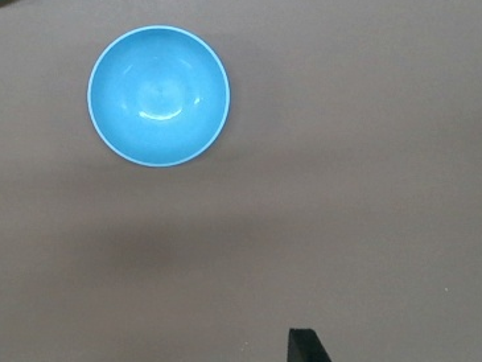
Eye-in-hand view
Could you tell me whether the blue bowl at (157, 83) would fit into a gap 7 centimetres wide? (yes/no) no
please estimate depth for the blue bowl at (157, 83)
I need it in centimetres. approx. 52.0 centimetres
